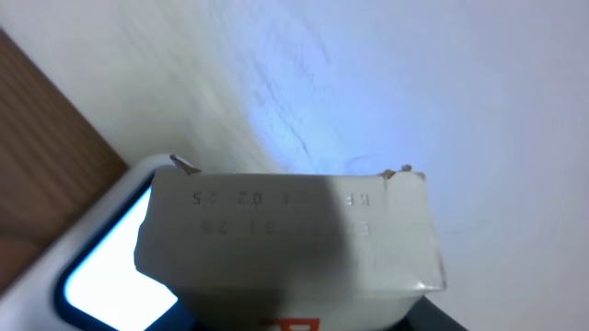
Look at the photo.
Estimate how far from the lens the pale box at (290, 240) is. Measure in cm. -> The camera is separated from the pale box at (290, 240) by 6.0 centimeters.
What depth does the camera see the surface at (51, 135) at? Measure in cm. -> The surface at (51, 135) lies at roughly 19.5 centimeters from the camera.
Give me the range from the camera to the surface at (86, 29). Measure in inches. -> The z-distance from the camera to the surface at (86, 29) is 7.5 inches.
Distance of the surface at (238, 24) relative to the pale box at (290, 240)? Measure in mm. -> The Euclidean distance from the pale box at (290, 240) to the surface at (238, 24) measures 147 millimeters.
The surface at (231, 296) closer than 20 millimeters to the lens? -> No
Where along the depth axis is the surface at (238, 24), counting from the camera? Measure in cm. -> Seen from the camera, the surface at (238, 24) lies at a depth of 16.9 centimeters.
